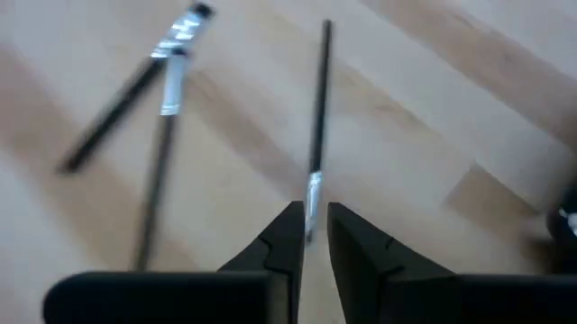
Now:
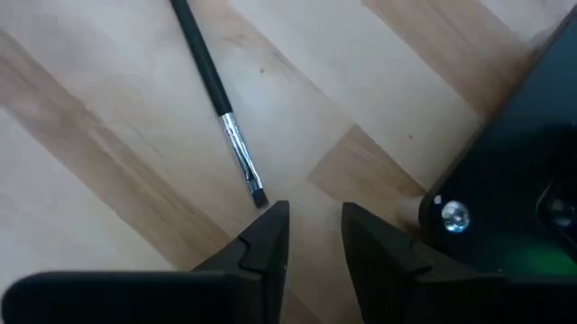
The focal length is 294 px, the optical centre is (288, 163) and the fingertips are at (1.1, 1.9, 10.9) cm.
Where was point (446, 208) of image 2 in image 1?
[573, 220]
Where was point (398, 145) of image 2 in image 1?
[512, 177]
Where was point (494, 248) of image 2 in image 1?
out of view
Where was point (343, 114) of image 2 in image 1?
[466, 156]
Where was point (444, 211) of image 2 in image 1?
[571, 222]
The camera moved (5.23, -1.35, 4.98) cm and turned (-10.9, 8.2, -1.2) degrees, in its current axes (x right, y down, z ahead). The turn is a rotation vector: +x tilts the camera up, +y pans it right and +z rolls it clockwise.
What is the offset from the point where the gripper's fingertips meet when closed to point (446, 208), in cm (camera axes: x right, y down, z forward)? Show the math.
Same point in image 1: (573, 220)
Lens distortion: small
With the camera's turn undone = (573, 220) rotated by (10.9, -8.2, 1.2) degrees = (496, 165)
Disparity in x = 496 - 446 = 50 px
Pixels from centre = 496 - 288 = 208 px
Depth = (focal length * move right - pixels from centre * move ahead) / disparity = (294 * 5.23 - 208 * 4.98) / 50 = (1537.62 - 1035.84) / 50 = 501.78 / 50 = 10.0 cm
Right of the camera = (x - centre x) * depth / focal length = (446 - 288) * 10.0 / 294 = 5.4 cm
Down from the camera = (y - centre y) * depth / focal length = (208 - 163) * 10.0 / 294 = 1.5 cm
From the fingertips = (right, down, depth) - fingertips = (5.4, 1.5, 10.0) - (1.1, 1.9, 10.9) = (4.3, -0.4, -0.9) cm
Between the fingers? maybe
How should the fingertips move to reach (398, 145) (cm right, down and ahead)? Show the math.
Same point in image 1: (512, 177)
Lens distortion: small
With the camera's turn undone = (512, 177) rotated by (10.9, -8.2, 1.2) degrees = (453, 126)
Disparity in x = 453 - 398 = 55 px
Pixels from centre = 453 - 288 = 165 px
Depth = (focal length * move right - pixels from centre * move ahead) / disparity = (294 * 5.23 - 165 * 4.98) / 55 = (1537.62 - 821.7) / 55 = 715.92 / 55 = 13.0 cm
Right of the camera = (x - centre x) * depth / focal length = (398 - 288) * 13.0 / 294 = 4.9 cm
Down from the camera = (y - centre y) * depth / focal length = (145 - 163) * 13.0 / 294 = -0.8 cm
From the fingertips = (right, down, depth) - fingertips = (4.9, -0.8, 13.0) - (1.1, 1.9, 10.9) = (3.8, -2.7, 2.1) cm
Between the fingers? no
